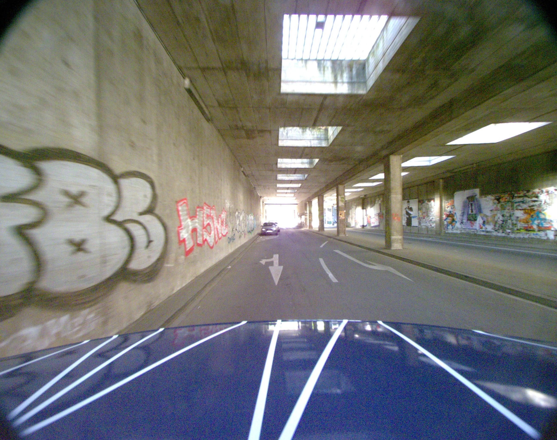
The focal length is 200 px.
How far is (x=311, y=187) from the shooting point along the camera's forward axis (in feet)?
64.5

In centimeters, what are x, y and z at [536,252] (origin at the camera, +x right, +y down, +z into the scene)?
(1185, 140, 902)

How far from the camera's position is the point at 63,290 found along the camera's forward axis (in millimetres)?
1971

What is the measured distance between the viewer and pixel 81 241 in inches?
85.4

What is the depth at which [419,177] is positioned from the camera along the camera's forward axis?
53.3 ft

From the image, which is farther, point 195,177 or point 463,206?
point 463,206

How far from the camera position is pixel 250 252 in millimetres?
10328

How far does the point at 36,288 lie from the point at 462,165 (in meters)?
18.3

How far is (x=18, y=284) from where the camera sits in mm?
1620

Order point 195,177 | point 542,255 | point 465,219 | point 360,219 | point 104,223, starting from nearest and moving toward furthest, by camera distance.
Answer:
point 104,223
point 195,177
point 542,255
point 465,219
point 360,219

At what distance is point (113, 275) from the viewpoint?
258 centimetres

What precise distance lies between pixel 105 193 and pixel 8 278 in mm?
1221

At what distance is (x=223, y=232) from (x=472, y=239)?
642 inches

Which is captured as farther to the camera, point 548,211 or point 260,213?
point 260,213

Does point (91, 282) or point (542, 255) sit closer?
point (91, 282)

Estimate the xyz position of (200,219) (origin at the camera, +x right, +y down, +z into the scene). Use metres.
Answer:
(-2.28, -0.08, 5.67)

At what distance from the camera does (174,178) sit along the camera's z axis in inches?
166

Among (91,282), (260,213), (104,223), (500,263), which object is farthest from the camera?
(260,213)

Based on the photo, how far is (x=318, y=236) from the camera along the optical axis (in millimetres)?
18272

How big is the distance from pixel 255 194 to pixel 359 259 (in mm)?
14929

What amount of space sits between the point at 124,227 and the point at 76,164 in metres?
0.95

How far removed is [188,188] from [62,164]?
9.55 feet

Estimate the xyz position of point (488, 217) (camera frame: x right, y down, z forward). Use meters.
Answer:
(13.13, -0.29, 12.31)
